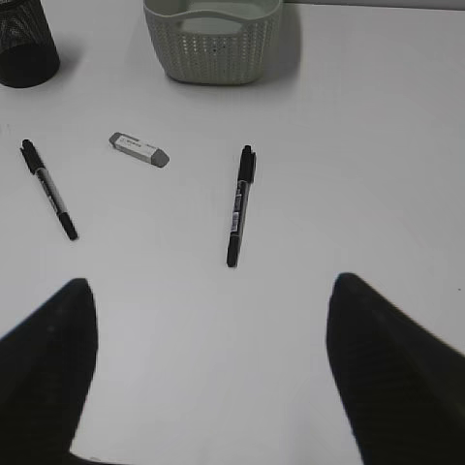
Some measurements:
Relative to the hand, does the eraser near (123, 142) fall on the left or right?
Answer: Left.
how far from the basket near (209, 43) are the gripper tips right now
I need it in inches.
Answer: 16.6 inches.
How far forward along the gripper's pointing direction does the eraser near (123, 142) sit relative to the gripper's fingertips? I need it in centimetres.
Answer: 37.0 centimetres.
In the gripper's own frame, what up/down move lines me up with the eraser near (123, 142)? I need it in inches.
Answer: Down 2.3 inches.
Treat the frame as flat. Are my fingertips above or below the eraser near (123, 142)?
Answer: Below.
